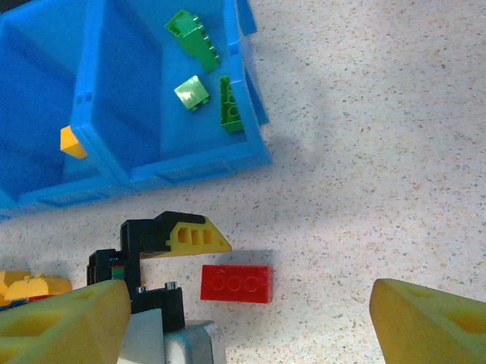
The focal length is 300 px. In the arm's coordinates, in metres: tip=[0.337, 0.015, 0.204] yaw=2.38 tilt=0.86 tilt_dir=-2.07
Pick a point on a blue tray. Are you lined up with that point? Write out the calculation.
Blue tray: at (197, 171)
Going straight down, the gripper lands at: (310, 296)
Gap right in the image ≈ -0.096 m
Gap up in the image ≈ 0.118 m
Image right, in the arm's axes = (cos(yaw), sin(yaw)) = (cos(2.38), sin(2.38)) = (-0.724, 0.690)
Image up, in the arm's axes = (-sin(yaw), cos(yaw)) = (-0.690, -0.724)
Move = gap right × image right + gap up × image up = -0.096 × (-0.724, 0.690) + 0.118 × (-0.690, -0.724) = (-0.012, -0.152) m
Goal = tip + move = (0.337, 0.015) + (-0.012, -0.152) = (0.325, -0.137) m
Length of the move = √((-0.012)² + (-0.152)²) = 0.152 m
Lined up (within 0.02 m)? 0.152 ≥ 0.02, so no
